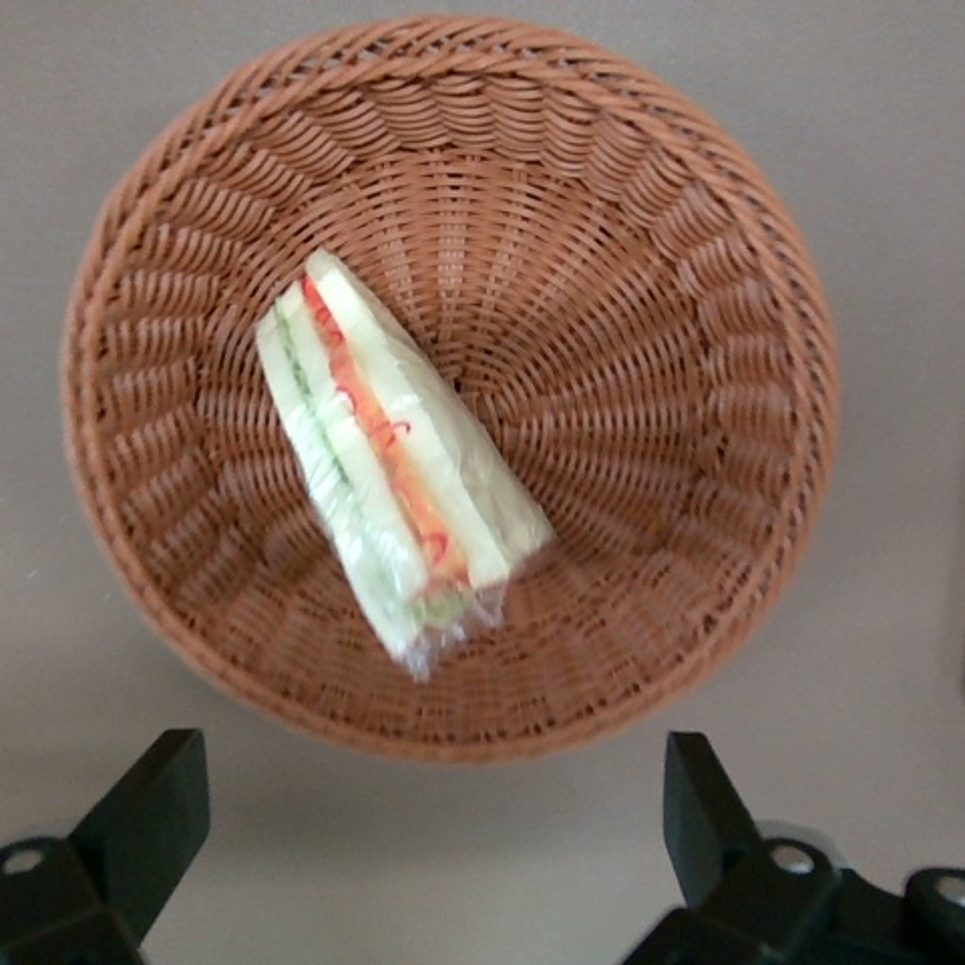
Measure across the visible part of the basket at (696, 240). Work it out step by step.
Real span: about 28.8 cm
Opposite edges: (63, 389), (837, 389)
Apparent span = 837 - 63 = 774 px
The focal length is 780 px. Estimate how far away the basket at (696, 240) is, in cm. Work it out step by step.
Depth = focal length * real span / apparent span = 780 * 28.8 / 774 = 29.0 cm
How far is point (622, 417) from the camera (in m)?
0.34
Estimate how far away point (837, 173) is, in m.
0.32
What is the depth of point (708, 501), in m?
0.34
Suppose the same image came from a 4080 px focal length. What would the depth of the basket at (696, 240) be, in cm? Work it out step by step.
Depth = focal length * real span / apparent span = 4080 * 28.8 / 774 = 151.8 cm
